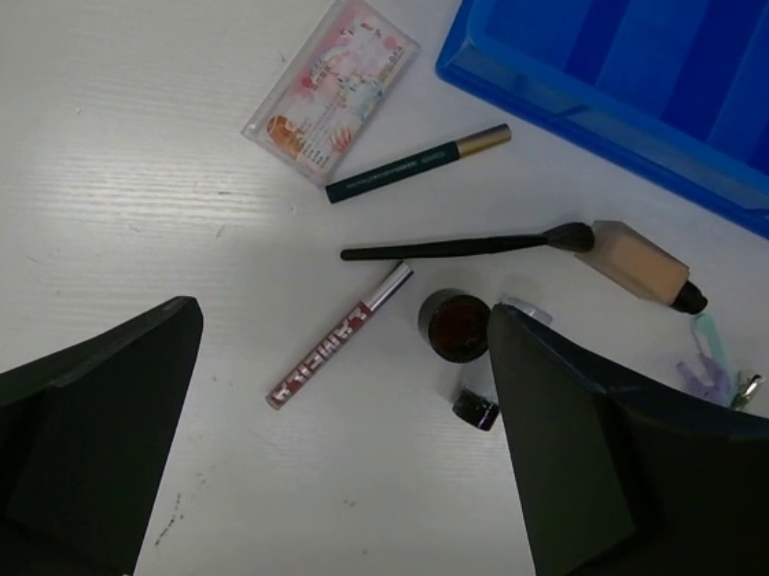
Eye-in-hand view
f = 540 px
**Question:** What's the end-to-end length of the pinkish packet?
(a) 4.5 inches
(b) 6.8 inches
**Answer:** (a)

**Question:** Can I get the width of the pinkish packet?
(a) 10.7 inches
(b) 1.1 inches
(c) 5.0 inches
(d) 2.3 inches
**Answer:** (d)

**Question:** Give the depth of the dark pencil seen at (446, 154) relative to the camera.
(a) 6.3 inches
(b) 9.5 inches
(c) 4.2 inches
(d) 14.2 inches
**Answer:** (d)

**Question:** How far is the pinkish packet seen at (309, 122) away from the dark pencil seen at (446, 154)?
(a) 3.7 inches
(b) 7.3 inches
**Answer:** (a)

